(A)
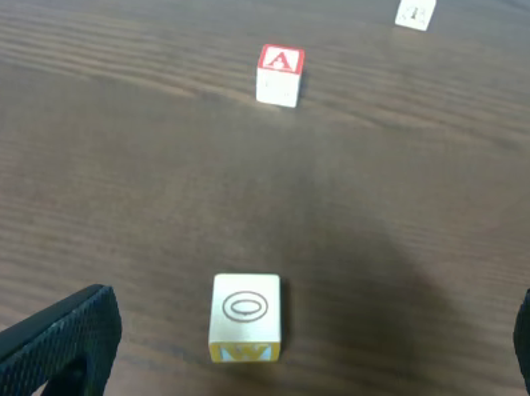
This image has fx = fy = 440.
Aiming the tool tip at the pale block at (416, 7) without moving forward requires 9.4cm to the right and 2.1cm up.
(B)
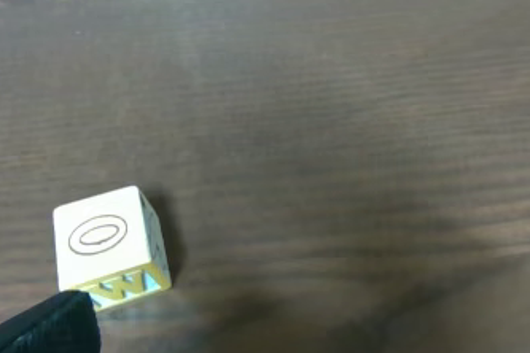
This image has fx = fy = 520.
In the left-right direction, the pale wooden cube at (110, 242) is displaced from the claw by 7.2cm to the left.
